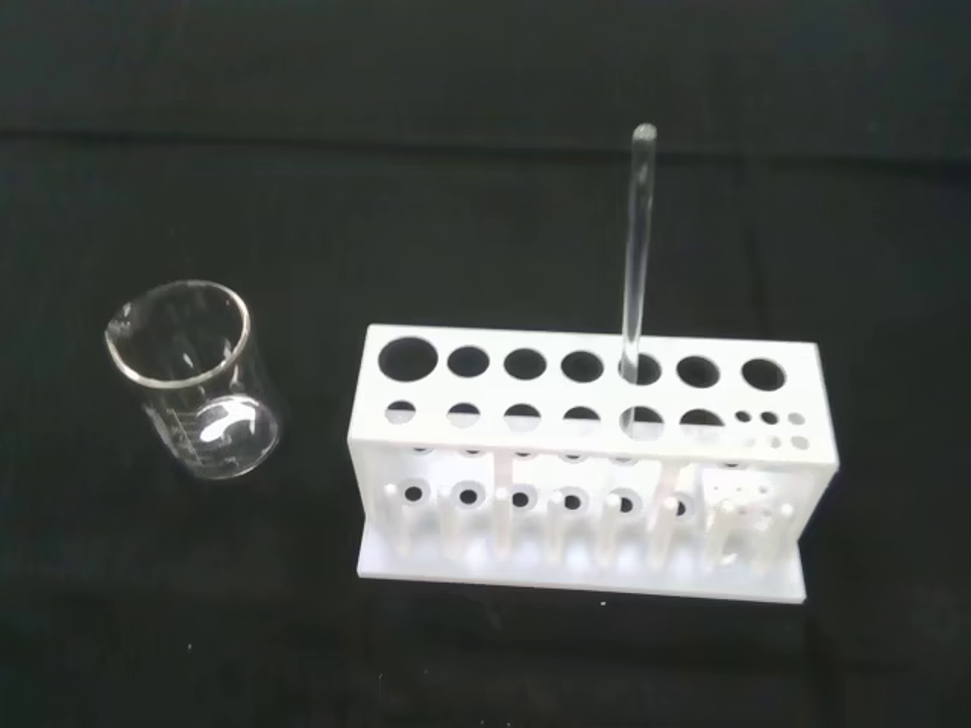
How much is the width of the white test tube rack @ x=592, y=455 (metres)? 0.132
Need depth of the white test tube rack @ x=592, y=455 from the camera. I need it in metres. 0.433
